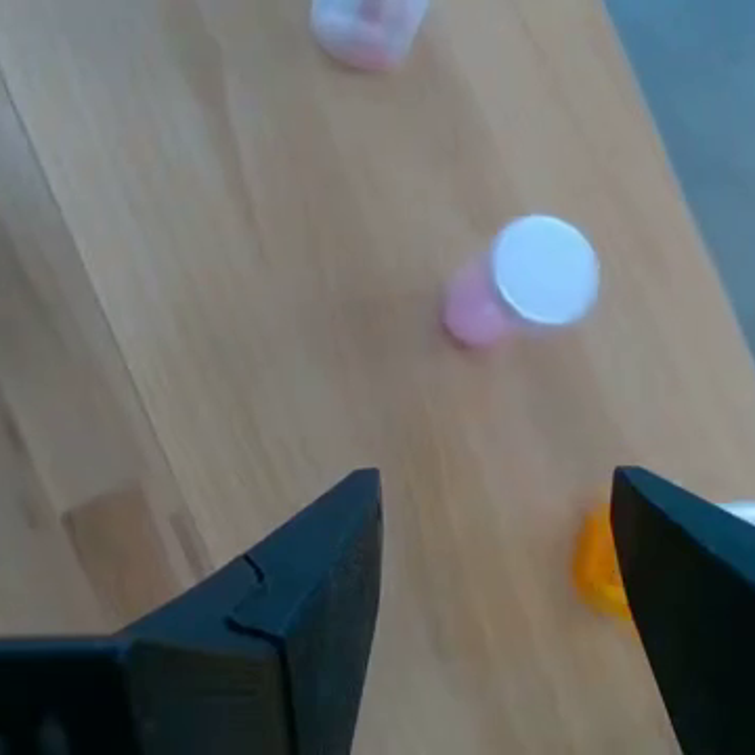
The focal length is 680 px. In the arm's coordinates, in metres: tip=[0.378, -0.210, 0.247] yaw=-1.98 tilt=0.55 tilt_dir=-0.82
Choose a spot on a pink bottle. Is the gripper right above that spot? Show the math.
Pink bottle: at (525, 282)
Going straight down, the gripper lands at: (398, 483)
Offset right in the image ≈ 0.019 m
Offset up in the image ≈ 0.049 m
Image right, in the arm's axes = (cos(yaw), sin(yaw)) = (cos(-1.98), sin(-1.98)) = (-0.398, -0.917)
Image up, in the arm's axes = (-sin(yaw), cos(yaw)) = (0.917, -0.398)
Move = offset right × image right + offset up × image up = 0.019 × (-0.398, -0.917) + 0.049 × (0.917, -0.398) = (0.037, -0.037) m
Target = tip + move = (0.378, -0.210) + (0.037, -0.037) = (0.415, -0.247) m
Distance to move = √(0.037² + (-0.037)²) = 0.052 m
Lined up (within 0.02 m)? 0.052 ≥ 0.02, so no
